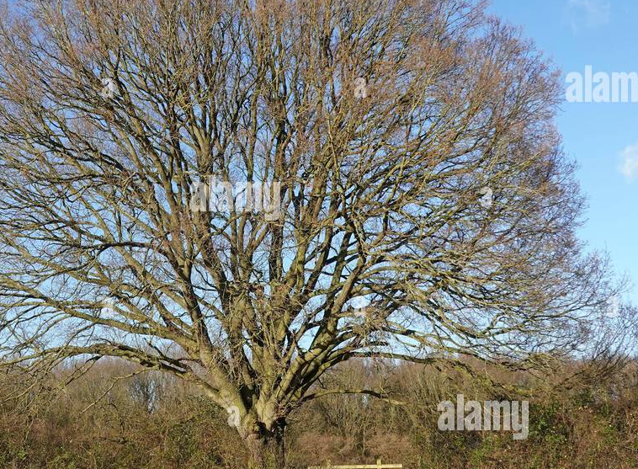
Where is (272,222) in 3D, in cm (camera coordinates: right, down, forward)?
(-112, -28, 2085)

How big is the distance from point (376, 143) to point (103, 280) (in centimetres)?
738

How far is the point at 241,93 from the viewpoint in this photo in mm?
22360

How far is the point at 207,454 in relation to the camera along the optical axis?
26.8 m

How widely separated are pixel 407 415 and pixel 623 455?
247 inches

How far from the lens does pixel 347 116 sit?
67.4 ft

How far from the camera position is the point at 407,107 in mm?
20680

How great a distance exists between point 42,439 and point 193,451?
4.62 m

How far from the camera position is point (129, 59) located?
21.4 m

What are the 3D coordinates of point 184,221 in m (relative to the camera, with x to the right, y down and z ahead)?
(-3.16, -0.32, 20.32)

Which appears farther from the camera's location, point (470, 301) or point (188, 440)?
point (188, 440)

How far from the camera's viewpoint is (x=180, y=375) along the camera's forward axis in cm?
2288

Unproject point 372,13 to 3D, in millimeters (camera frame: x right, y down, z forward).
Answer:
(1289, -5392, 21556)

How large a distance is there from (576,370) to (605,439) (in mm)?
2355

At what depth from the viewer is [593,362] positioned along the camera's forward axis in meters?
23.1

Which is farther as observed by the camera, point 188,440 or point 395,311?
point 188,440

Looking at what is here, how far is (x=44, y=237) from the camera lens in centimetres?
2155

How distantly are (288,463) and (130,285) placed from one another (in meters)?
10.0

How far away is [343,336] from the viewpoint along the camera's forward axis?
22.0 m

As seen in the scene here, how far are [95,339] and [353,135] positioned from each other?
8.39 metres

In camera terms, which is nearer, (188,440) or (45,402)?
(45,402)
